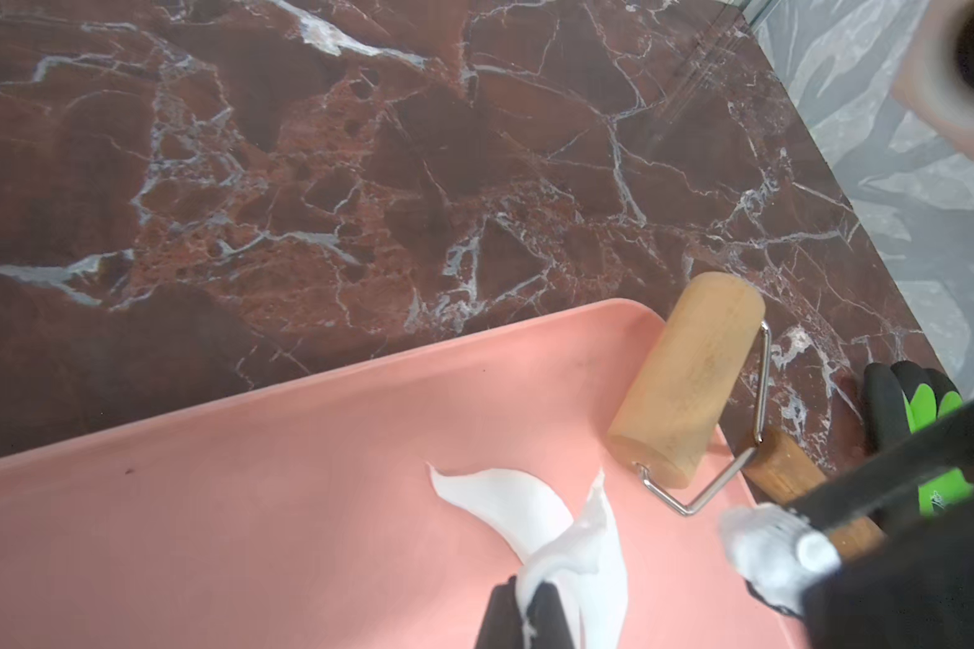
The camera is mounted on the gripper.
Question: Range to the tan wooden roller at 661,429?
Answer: Around 17.1 cm.

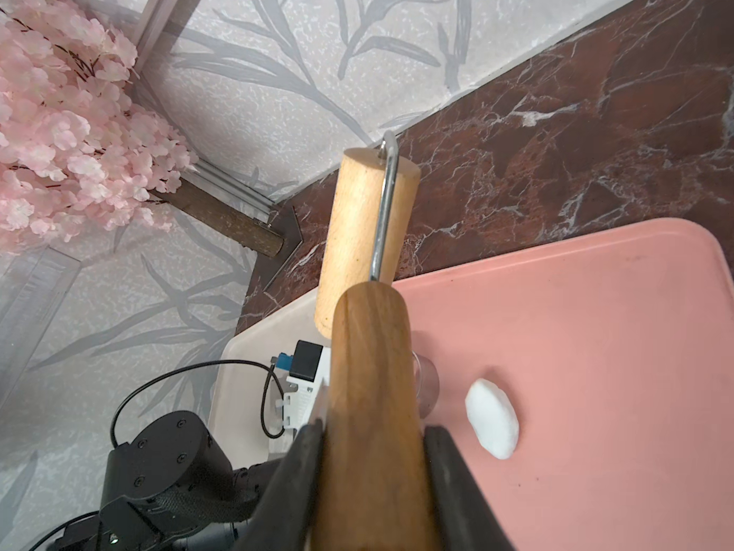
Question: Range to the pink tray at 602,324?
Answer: Around 30.5 cm.

